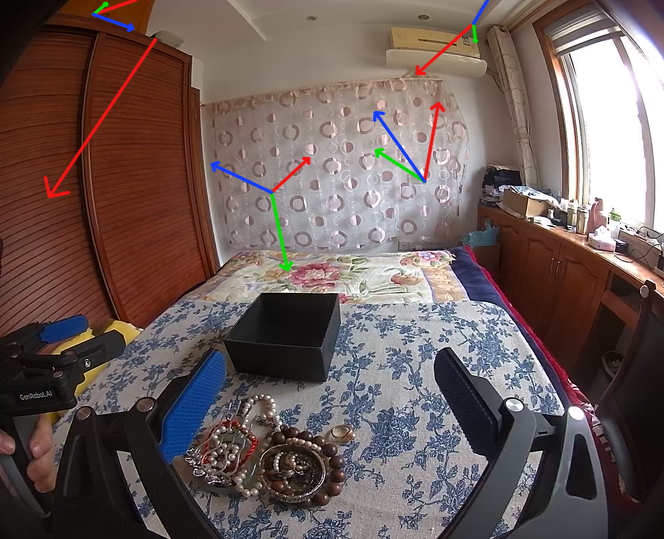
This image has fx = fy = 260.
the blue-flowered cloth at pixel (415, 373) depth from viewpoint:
0.289 meters
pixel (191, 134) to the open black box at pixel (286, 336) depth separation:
0.767 meters
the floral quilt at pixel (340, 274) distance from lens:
1.304 meters
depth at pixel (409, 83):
1.607 meters
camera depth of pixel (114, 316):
0.743 meters
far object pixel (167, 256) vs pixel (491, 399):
Pixel (167, 256)
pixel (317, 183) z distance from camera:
2.066 meters
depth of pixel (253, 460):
0.193 meters
